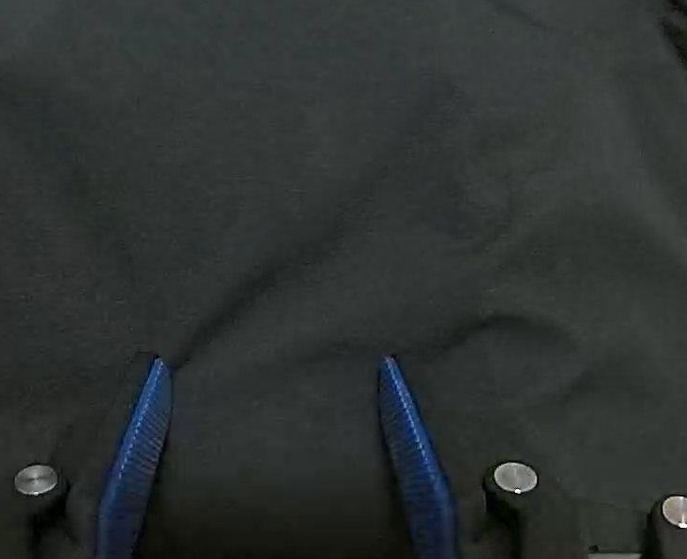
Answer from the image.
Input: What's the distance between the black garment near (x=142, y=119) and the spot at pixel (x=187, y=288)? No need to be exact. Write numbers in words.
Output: Forty-eight millimetres
